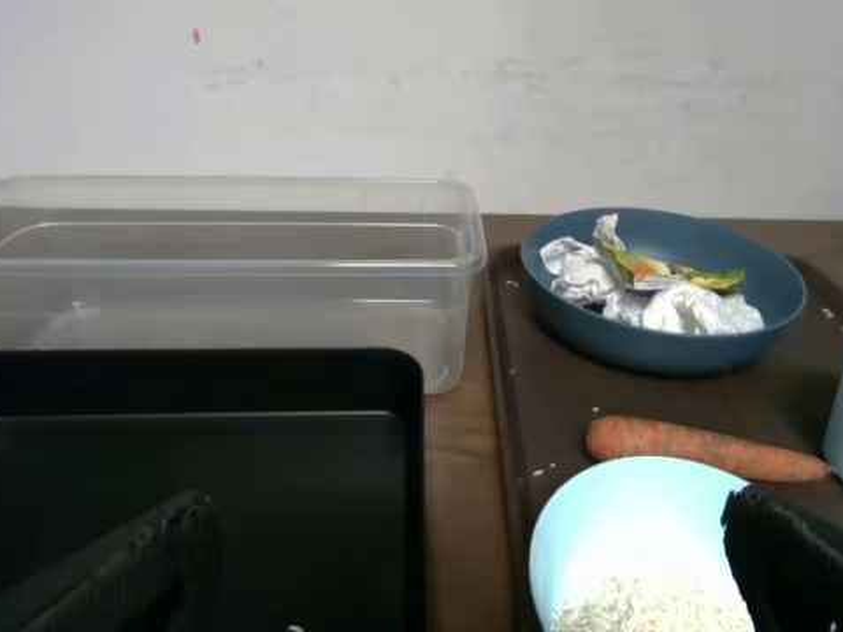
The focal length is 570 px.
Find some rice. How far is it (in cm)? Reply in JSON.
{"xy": [698, 604], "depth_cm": 23.5}
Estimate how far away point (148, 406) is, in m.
0.33
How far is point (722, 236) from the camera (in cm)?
47.1
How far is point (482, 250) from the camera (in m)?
0.32
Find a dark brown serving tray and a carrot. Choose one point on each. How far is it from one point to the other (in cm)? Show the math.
Dark brown serving tray: pixel (764, 402), depth ≈ 36.3 cm
Carrot: pixel (619, 436), depth ≈ 30.5 cm
Difference in the image plane ≈ 10.9 cm
Depth difference = 36.3 − 30.5 = 5.8 cm
Straight-line distance = √(difference in the image plane² + depth difference²) = √(10.9² + 5.8²) = 12.3 cm
